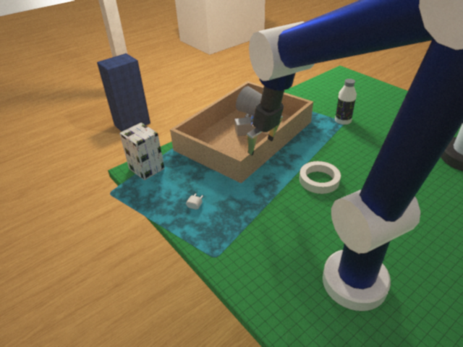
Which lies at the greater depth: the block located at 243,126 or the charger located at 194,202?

Probably the block.

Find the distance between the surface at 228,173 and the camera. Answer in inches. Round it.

The surface at 228,173 sits about 41 in away.

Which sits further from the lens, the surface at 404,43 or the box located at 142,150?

The box located at 142,150, I'd say.

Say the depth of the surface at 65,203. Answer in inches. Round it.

It's roughly 74 in from the lens.

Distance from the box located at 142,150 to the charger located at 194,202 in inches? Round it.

Somewhere around 8 in.

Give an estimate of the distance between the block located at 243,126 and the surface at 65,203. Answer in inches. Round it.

About 45 in.

